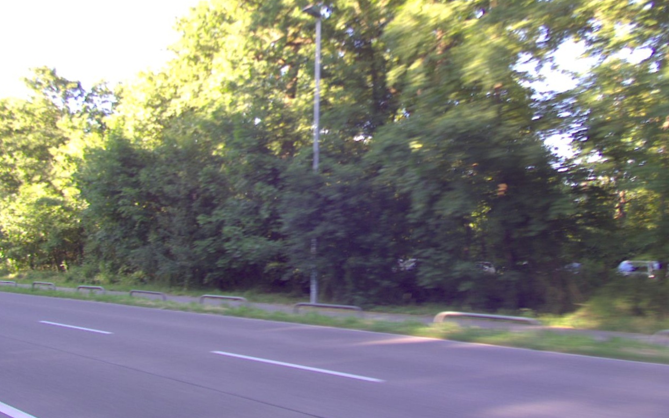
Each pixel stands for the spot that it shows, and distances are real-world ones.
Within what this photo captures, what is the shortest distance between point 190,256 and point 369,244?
30.4 feet

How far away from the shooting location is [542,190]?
1204 cm

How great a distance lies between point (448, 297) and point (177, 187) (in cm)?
1143

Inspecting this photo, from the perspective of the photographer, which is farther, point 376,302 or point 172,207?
point 172,207

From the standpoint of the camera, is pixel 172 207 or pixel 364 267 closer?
pixel 364 267

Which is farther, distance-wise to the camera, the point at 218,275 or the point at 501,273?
the point at 218,275

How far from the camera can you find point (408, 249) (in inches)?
616

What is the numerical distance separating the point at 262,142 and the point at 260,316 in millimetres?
7764

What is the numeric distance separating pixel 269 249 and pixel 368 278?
3.95 metres

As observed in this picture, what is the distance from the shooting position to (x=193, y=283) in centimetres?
2106

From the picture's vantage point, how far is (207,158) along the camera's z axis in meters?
24.0

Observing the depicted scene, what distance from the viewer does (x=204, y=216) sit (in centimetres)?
2199

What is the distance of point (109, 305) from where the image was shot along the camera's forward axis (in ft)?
52.6

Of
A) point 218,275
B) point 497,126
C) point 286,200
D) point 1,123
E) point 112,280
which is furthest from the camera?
point 1,123

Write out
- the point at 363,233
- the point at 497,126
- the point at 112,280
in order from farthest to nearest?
the point at 112,280 > the point at 363,233 > the point at 497,126

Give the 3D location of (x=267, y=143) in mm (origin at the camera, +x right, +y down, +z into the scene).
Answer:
(-2368, -2236, 19199)

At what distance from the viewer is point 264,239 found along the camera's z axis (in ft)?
62.0

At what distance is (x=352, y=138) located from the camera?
54.2 ft

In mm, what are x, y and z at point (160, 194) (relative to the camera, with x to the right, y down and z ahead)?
(-6833, -531, 21271)

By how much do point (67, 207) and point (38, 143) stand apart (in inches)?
315

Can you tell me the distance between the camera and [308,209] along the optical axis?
14.6 meters

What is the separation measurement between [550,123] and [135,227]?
1844 cm

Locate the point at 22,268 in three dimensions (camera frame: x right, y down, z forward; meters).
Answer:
(-20.14, 3.72, 34.75)
